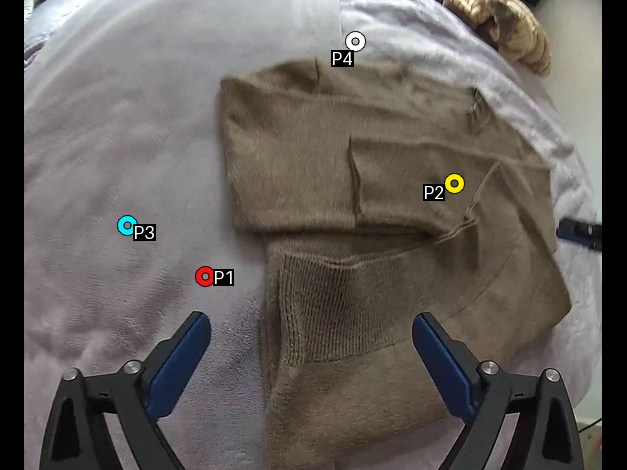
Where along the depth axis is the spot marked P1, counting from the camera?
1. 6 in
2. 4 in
1
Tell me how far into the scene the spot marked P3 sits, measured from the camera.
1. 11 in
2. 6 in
2
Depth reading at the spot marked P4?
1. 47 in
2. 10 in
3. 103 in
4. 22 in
2
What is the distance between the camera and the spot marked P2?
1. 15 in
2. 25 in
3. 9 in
3
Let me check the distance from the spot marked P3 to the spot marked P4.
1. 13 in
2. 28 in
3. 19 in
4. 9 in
1
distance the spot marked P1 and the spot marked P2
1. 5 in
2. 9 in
2
